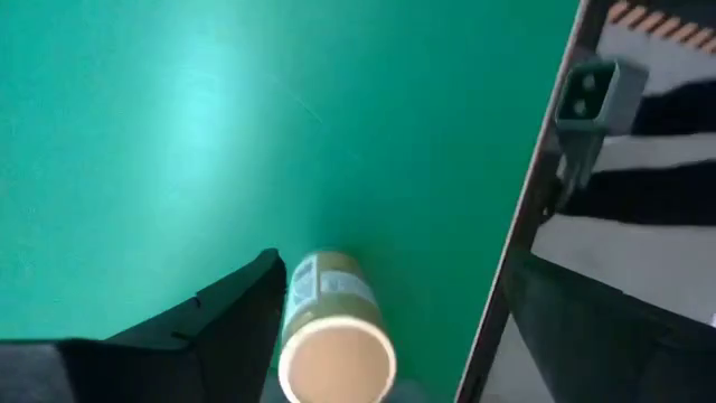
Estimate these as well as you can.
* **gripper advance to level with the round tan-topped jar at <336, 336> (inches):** 1.8
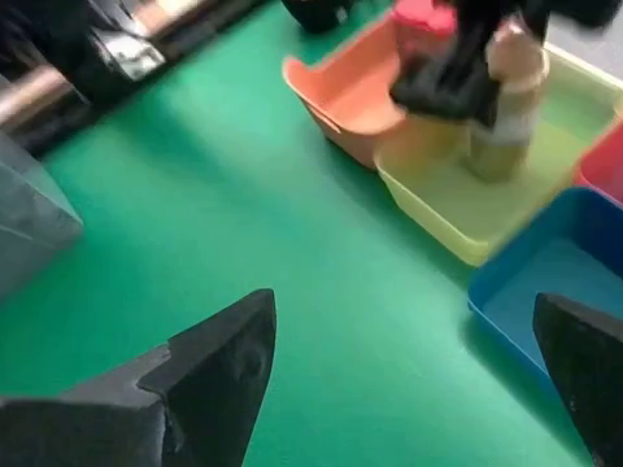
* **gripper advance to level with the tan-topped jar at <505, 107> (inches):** 9.2
